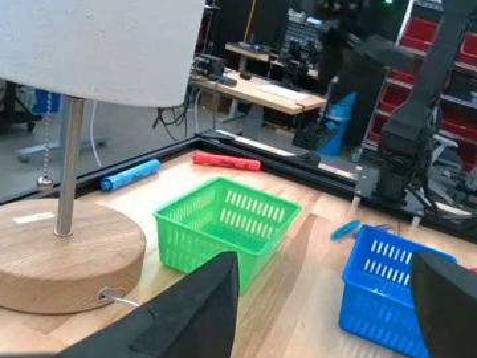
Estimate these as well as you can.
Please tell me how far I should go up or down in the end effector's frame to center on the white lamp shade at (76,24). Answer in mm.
up 67
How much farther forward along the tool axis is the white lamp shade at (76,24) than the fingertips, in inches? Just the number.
7.3
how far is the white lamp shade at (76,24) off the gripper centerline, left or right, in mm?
left 142
